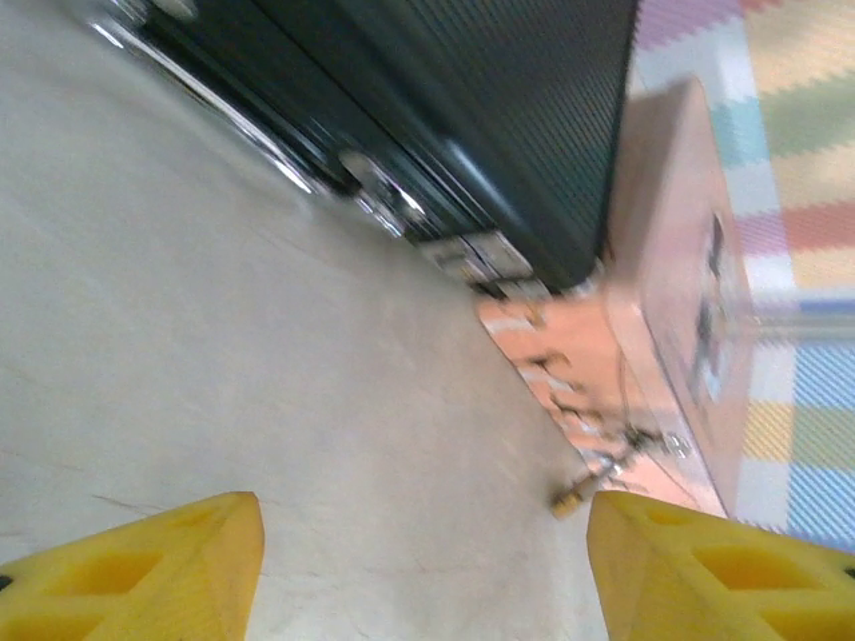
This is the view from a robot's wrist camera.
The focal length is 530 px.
Seen from the wrist camera, the small brass-yellow padlock at pixel (x=569, y=502) is offset from the fingertips by nine centimetres right.
Compared with the jaws, the pink rectangular tin at pixel (x=668, y=267) is off to the right.
Depth-wise, along the approach, the small brass-yellow padlock at pixel (x=569, y=502) lies in front of the fingers by seventeen centimetres.
